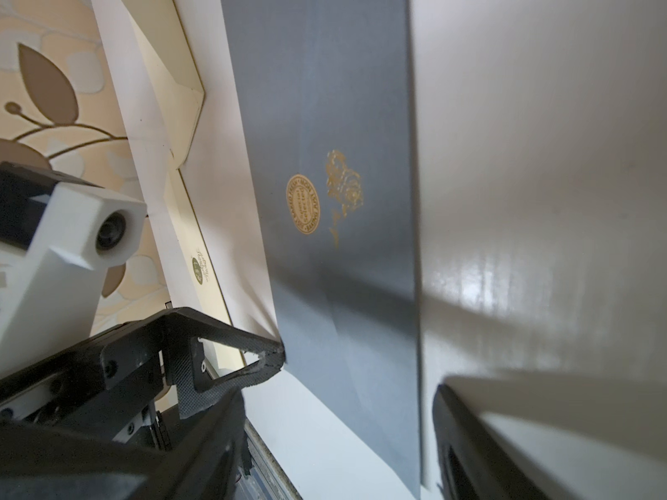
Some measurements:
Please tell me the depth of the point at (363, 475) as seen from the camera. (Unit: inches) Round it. It's 6 inches away.
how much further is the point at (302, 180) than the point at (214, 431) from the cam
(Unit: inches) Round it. Depth difference is 2 inches.
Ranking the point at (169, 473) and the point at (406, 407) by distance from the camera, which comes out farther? Looks like the point at (406, 407).
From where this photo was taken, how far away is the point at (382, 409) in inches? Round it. 5 inches or so.
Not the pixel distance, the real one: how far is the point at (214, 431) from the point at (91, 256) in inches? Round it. They're about 4 inches apart.
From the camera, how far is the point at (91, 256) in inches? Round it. The camera is 5 inches from the point at (91, 256).
